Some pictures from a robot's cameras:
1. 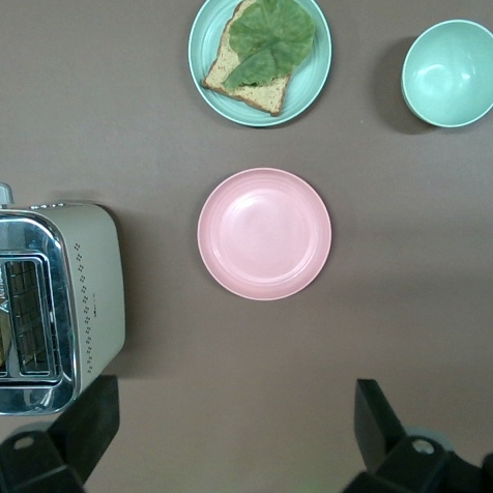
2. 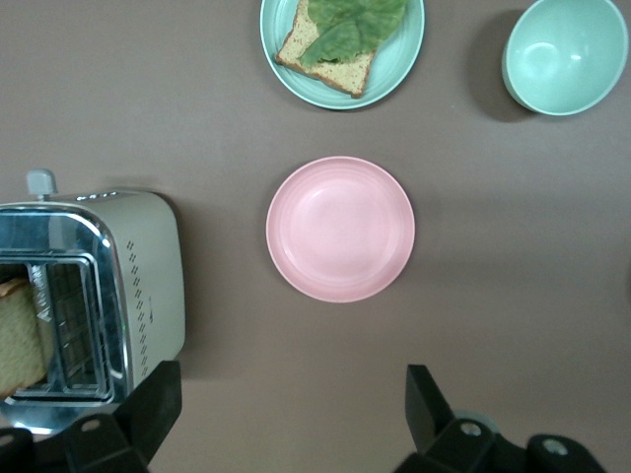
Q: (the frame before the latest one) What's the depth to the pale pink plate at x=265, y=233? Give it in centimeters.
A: 61.6 cm
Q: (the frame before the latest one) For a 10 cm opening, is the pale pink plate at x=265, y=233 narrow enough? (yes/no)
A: no
